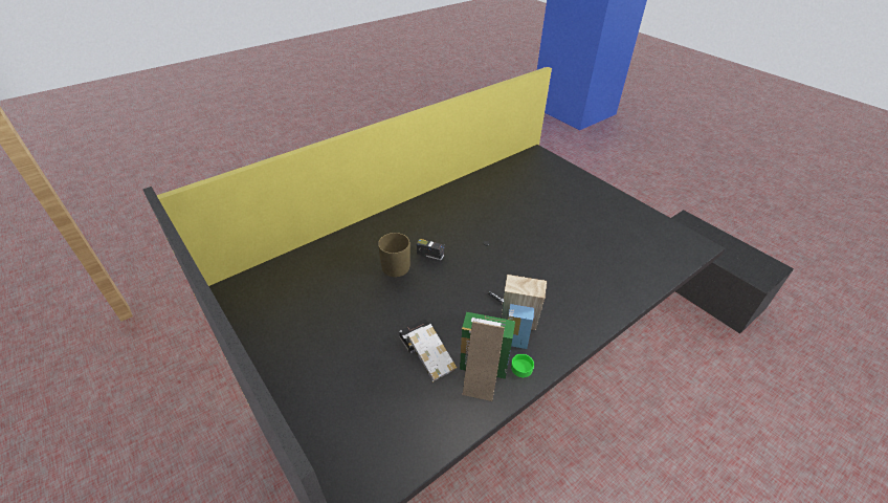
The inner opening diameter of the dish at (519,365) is 5.0 centimeters.
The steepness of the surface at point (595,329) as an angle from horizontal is 0 deg.
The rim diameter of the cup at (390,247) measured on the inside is 8.5 centimeters.
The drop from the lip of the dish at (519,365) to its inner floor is 2.0 centimeters.
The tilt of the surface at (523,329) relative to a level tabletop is 90 deg.
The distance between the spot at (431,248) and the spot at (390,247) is 12.5 centimeters.
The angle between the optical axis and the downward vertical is 48 deg.
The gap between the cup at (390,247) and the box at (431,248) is 4.0 centimeters.
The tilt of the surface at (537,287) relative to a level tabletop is 13 deg.
